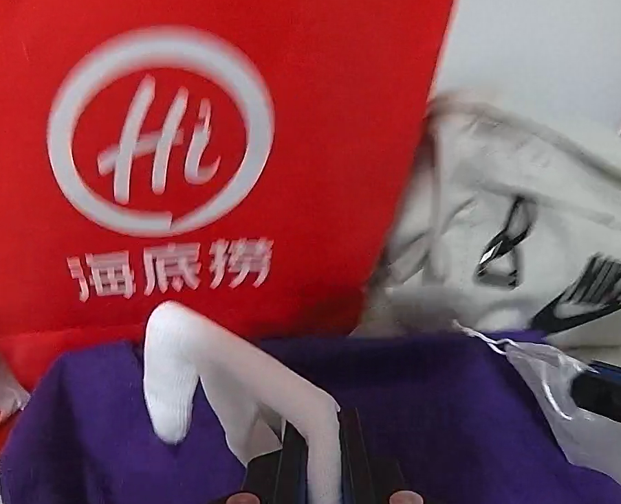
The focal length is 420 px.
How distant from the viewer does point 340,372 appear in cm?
24.7

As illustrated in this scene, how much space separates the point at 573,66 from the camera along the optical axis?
1.203ft

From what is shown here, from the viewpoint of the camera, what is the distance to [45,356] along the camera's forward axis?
200mm

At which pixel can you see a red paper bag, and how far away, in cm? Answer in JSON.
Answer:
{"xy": [162, 111], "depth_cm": 13.9}

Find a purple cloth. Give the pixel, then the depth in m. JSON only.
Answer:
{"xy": [437, 427], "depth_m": 0.242}

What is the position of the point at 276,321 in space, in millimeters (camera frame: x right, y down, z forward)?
(-19, 39, 235)

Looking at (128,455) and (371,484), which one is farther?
(128,455)

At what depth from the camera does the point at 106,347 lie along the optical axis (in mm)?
205

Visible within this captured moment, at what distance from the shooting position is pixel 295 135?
0.163m

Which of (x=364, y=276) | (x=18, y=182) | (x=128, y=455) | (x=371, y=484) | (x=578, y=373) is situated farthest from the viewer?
(x=364, y=276)

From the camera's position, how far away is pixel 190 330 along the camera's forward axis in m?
0.127

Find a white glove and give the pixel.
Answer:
(172, 379)

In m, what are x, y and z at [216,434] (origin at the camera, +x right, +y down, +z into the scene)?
(-0.053, 0.100, 0.214)

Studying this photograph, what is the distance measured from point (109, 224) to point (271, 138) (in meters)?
0.075

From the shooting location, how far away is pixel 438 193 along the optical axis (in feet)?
0.879

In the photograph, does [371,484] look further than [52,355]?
No

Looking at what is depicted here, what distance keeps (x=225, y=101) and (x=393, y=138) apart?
7.5 cm

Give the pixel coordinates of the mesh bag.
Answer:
[540,365]

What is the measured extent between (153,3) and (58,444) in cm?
19.6

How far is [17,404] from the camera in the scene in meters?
0.203

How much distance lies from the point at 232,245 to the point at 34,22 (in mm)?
129
